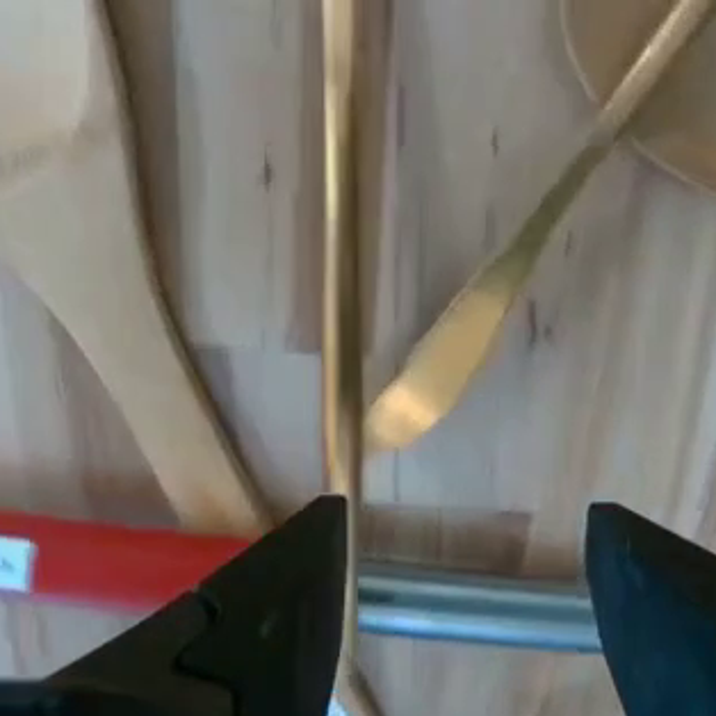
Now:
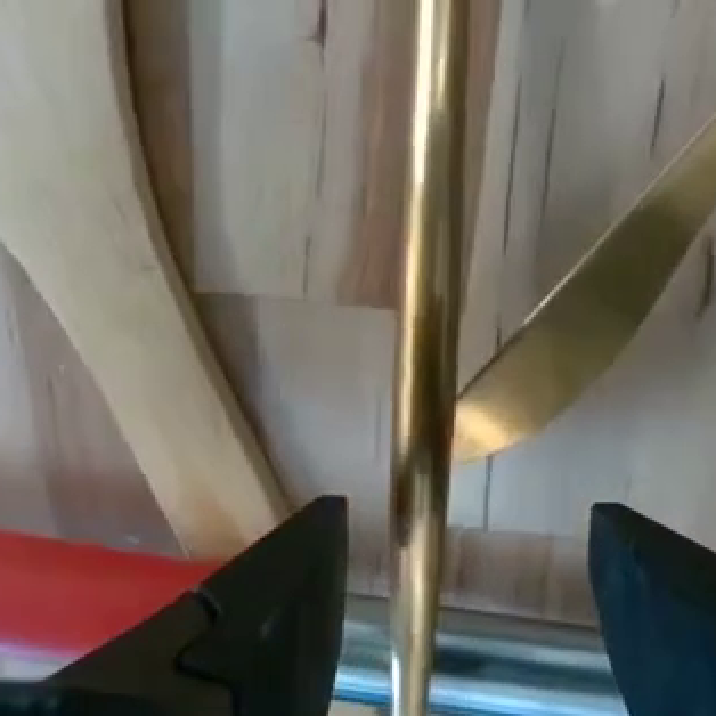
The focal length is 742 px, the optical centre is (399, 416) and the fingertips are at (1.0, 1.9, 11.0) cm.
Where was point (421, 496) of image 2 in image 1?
[345, 478]
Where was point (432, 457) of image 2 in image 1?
[350, 452]
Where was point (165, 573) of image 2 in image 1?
[173, 541]
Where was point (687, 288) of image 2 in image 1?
[519, 334]
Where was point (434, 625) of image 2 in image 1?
[359, 566]
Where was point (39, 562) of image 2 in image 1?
[84, 537]
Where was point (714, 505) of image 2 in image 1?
[556, 476]
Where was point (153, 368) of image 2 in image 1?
[160, 400]
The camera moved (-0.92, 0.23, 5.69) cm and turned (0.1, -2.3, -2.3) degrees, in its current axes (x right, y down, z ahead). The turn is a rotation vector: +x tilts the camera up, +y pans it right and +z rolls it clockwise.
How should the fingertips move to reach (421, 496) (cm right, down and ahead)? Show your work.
Same point in image 1: (345, 478)
Lens distortion: small
Without the rotation = (345, 478) rotated by (-0.1, 2.3, 2.3) degrees = (372, 478)
Shift in x = 372 - 421 = -49 px
Pixels from centre = 372 - 399 = -27 px
Depth = (focal length × move right - pixels from centre × move ahead) / shift = (742 × (-0.92) - (-27) × 5.69) / (-49) = (-682.64 - (-153.63)) / (-49) = -529.01 / (-49) = 10.8 cm
Right of the camera = (x - centre x) × depth / focal length = (421 - 399) × 10.8 / 742 = 0.3 cm
Down from the camera = (y - centre y) × depth / focal length = (496 - 416) × 10.8 / 742 = 1.2 cm
From the fingertips = (right, down, depth) - fingertips = (0.3, 1.2, 10.8) - (1.0, 1.9, 11.0) = (-0.7, -0.7, -0.2) cm
Between the fingers? yes
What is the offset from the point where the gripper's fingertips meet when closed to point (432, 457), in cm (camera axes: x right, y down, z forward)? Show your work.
Same point in image 1: (350, 452)
Lens distortion: small
Without the rotation = (350, 452) rotated by (-0.1, 2.3, 2.3) degrees = (378, 452)
Shift in x = 378 - 432 = -54 px
Pixels from centre = 378 - 399 = -21 px
Depth = (focal length × move right - pixels from centre × move ahead) / shift = (742 × (-0.92) - (-21) × 5.69) / (-54) = (-682.64 - (-119.49)) / (-54) = -563.15 / (-54) = 10.4 cm
Right of the camera = (x - centre x) × depth / focal length = (432 - 399) × 10.4 / 742 = 0.5 cm
Down from the camera = (y - centre y) × depth / focal length = (457 - 416) × 10.4 / 742 = 0.6 cm
From the fingertips = (right, down, depth) - fingertips = (0.5, 0.6, 10.4) - (1.0, 1.9, 11.0) = (-0.5, -1.3, -0.6) cm
Between the fingers? maybe
